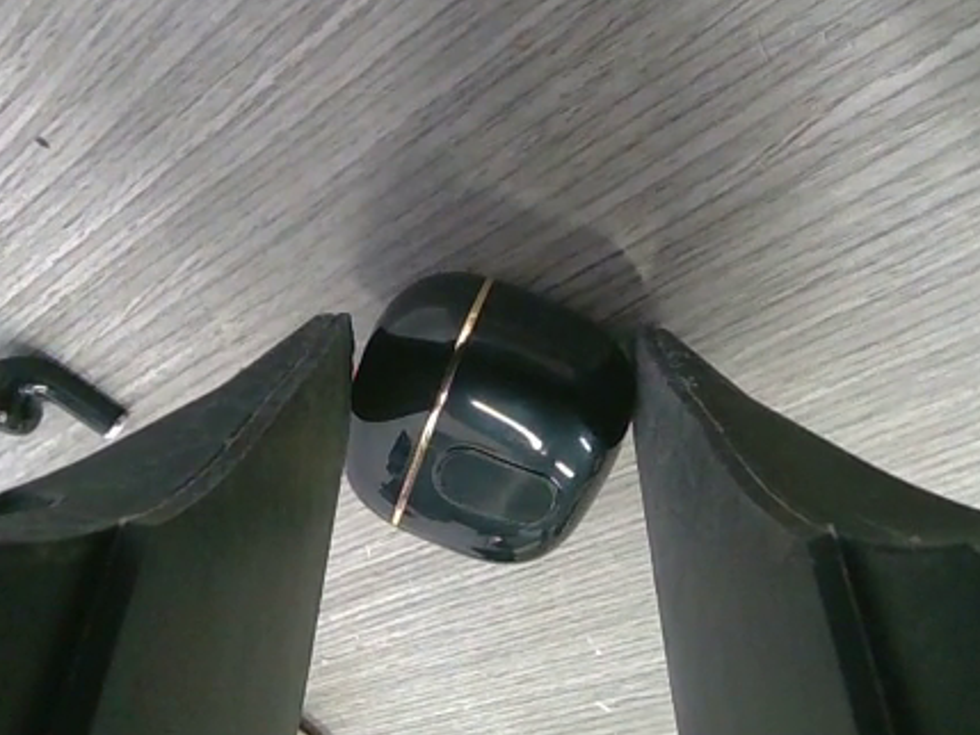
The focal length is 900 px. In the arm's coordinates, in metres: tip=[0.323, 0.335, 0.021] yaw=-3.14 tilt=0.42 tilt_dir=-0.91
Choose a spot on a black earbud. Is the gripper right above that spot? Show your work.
Black earbud: at (5, 393)
Spot straight below the gripper: (491, 346)
Offset right in the picture ≈ -0.102 m
Offset up in the picture ≈ -0.029 m
Picture right, in the arm's axes = (cos(yaw), sin(yaw)) = (cos(-3.14), sin(-3.14)) = (-1.000, -0.002)
Picture up, in the arm's axes = (-sin(yaw), cos(yaw)) = (0.002, -1.000)
Move = offset right * picture right + offset up * picture up = -0.102 * (-1.000, -0.002) + (-0.029) * (0.002, -1.000) = (0.102, 0.029) m
New position = tip + move = (0.323, 0.335) + (0.102, 0.029) = (0.425, 0.364) m
Length of the move = sqrt(0.102^2 + 0.029^2) = 0.106 m
Lined up (within 0.02 m)? 0.106 >= 0.02, so no
